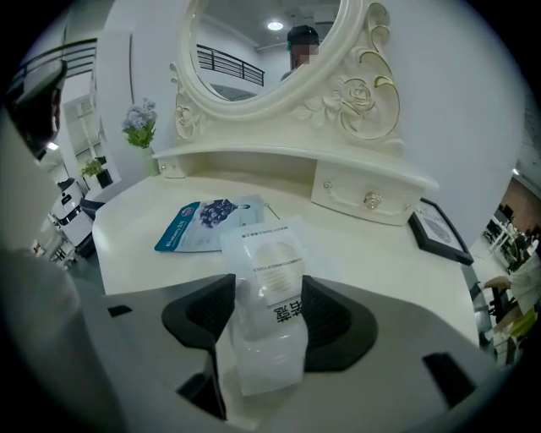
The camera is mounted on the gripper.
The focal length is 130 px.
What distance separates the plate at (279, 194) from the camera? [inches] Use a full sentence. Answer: I can't tell, because I don't see any plate.
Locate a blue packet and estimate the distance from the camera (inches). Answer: (203, 221), 7.1 inches
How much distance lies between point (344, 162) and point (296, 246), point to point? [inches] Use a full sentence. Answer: The estimated distance from point (296, 246) to point (344, 162) is 4.7 inches.
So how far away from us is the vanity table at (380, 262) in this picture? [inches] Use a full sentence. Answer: The range from the camera to the vanity table at (380, 262) is 4.6 inches.
